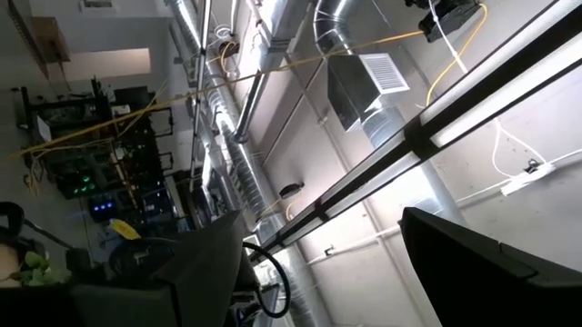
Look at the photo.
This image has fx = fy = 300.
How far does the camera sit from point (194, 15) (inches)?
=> 146.3 in, roughly.
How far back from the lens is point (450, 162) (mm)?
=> Close to 1956 mm.
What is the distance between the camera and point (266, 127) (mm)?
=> The camera is 3917 mm from point (266, 127).
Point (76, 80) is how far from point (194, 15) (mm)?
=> 1705 mm or so.
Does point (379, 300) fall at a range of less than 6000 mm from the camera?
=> yes
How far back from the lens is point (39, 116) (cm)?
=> I'd say 289.2 cm.
